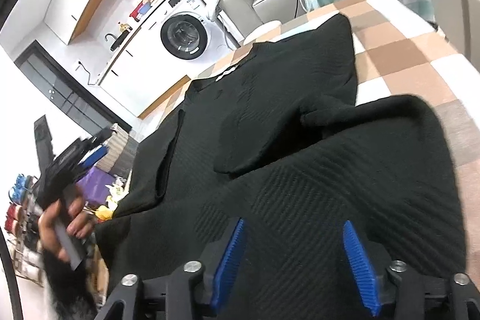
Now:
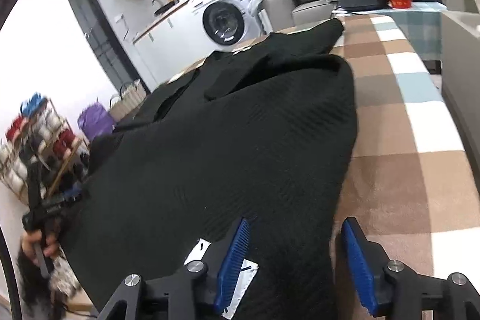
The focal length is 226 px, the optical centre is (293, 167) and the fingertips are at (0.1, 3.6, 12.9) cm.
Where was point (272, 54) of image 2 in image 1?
[306, 104]
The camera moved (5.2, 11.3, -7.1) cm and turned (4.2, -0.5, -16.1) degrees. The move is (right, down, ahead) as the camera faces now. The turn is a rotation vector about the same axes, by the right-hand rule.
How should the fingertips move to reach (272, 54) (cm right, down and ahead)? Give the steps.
Match in image 1: (306, 104)
Lens distortion: too large to triangulate
Estimated depth ≈ 27.0 cm
Right of the camera ≈ -2.7 cm
Down from the camera ≈ -14.8 cm
Offset = (right, down, depth) − fingertips = (-2.7, -14.8, 27.0) − (0.1, 3.6, 12.9) = (-2.8, -18.4, 14.1) cm
Between the fingers? no
